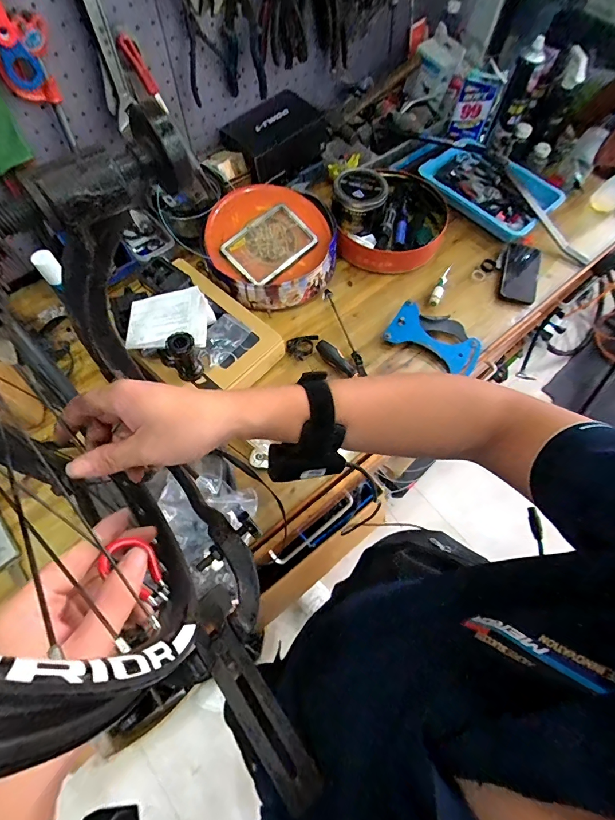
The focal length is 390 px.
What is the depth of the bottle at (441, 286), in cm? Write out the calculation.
Edges: (451, 267), (430, 306)
Physical size: about 10.3 cm
Size in pixels = sqrt((451 - 430)^2 + (306 - 267)^2) = 44 px
Depth = focal length * physical size / size in pixels = 390 * 10.3 / 44 = 91.3 cm
